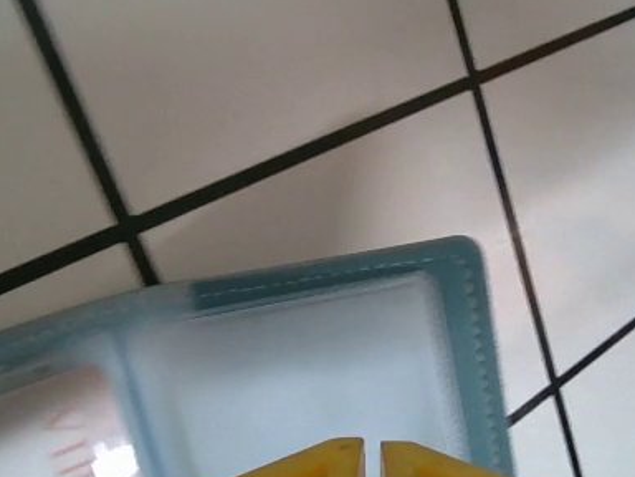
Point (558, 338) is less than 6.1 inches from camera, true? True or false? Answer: False.
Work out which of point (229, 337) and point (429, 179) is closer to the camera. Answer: Point (229, 337) is nearer the lens.
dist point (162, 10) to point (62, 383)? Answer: About 3.0 inches, straight-line.
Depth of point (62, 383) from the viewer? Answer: About 4.9 inches from the camera.
